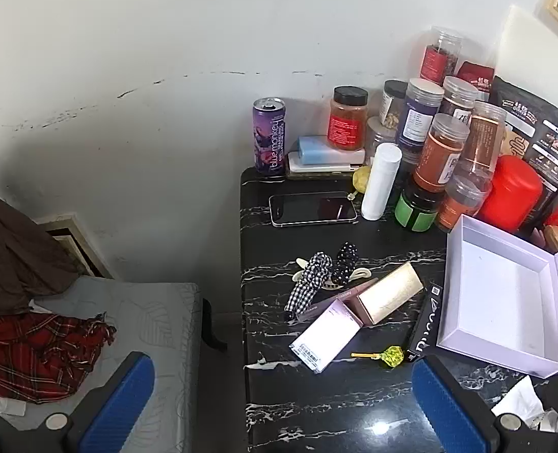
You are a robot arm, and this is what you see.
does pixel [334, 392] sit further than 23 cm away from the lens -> yes
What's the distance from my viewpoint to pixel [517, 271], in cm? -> 45.3 cm or so.
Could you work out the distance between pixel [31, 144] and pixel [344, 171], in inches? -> It's about 26.2 in.
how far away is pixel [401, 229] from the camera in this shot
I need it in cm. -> Looks like 51.6 cm.
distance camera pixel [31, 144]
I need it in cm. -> Depth: 50.5 cm.
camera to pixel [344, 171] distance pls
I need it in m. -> Looks like 0.579 m.
